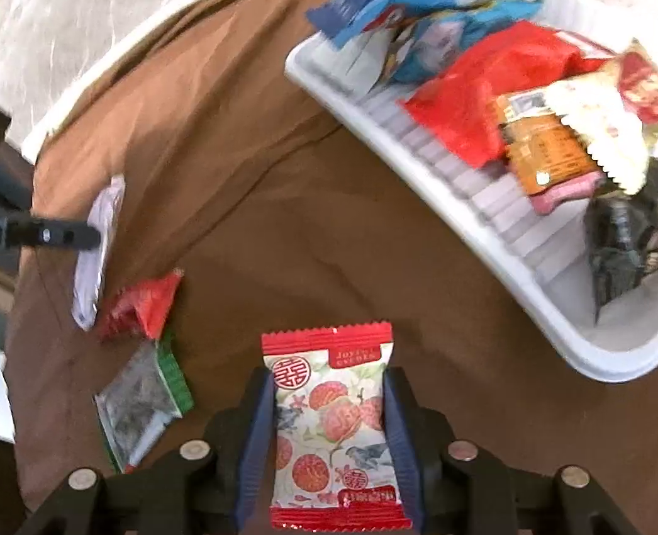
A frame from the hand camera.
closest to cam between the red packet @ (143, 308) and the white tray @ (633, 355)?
the white tray
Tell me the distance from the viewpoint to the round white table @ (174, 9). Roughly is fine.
46 cm
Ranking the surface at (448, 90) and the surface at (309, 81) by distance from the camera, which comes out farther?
the surface at (309, 81)
